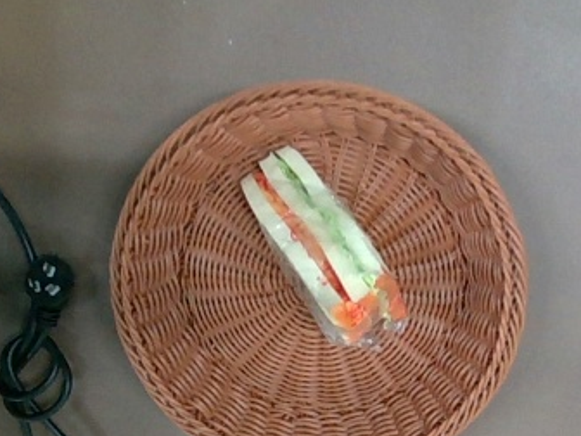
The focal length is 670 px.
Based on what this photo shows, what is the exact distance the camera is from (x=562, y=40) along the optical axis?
47.8cm

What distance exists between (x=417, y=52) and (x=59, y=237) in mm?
312

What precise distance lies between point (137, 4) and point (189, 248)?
182 mm

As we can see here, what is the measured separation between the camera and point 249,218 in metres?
0.510

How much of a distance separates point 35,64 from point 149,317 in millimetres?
209

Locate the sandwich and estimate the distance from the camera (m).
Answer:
(322, 250), 0.427 m

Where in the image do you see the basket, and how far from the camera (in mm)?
(197, 350), 523 mm

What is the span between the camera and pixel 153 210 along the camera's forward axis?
489 millimetres

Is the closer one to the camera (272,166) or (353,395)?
(272,166)

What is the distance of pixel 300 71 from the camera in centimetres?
50.5

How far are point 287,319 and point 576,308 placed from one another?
0.739 feet

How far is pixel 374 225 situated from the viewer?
1.633ft

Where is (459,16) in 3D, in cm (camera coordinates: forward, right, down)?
(48.5, 12.1, -14.4)

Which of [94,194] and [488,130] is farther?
[94,194]

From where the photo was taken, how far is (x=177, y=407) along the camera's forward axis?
49.4 centimetres

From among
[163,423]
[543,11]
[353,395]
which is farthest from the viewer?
[163,423]

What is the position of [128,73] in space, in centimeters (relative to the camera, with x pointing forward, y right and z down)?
(52.1, -12.0, -10.7)

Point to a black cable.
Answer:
[49,319]

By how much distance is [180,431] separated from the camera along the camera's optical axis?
22.06 inches

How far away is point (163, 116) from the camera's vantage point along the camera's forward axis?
52.3cm
